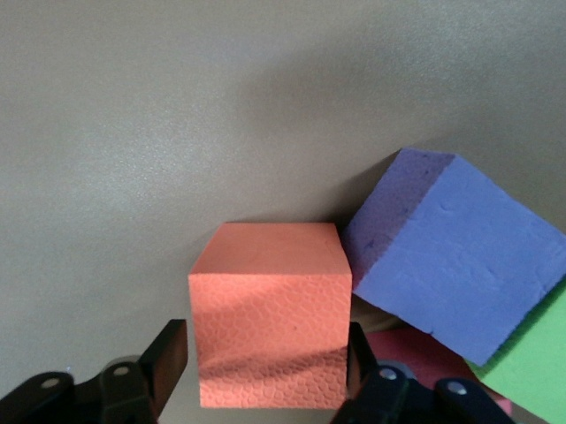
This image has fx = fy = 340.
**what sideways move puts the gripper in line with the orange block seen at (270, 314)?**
0.5 centimeters right

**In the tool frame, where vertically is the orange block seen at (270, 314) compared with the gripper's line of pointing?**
2.9 centimeters up

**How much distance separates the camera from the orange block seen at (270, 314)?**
12.6 centimeters

